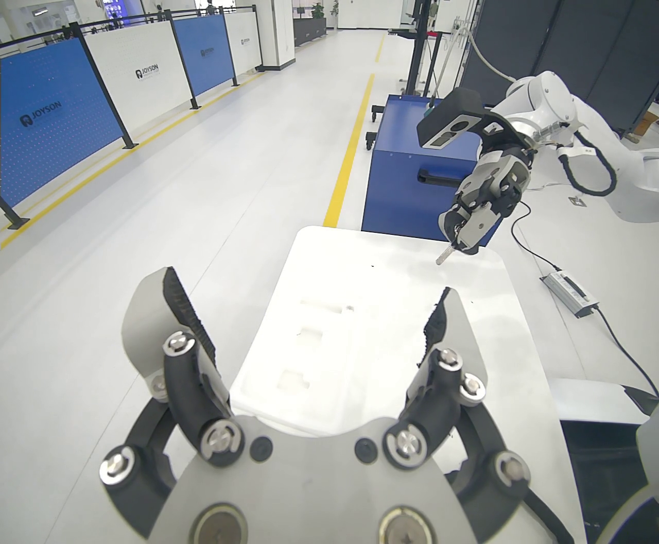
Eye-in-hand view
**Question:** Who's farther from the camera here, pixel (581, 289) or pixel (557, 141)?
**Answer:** Pixel (581, 289).

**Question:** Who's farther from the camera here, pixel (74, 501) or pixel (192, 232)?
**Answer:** Pixel (192, 232).

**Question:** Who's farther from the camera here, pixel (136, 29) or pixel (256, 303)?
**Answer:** Pixel (136, 29).

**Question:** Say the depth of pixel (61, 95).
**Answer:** Approximately 2.04 m.

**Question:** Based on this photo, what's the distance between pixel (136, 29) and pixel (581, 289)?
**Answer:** Approximately 4.74 m.

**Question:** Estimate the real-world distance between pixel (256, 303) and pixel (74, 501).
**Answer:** Approximately 1.02 m.

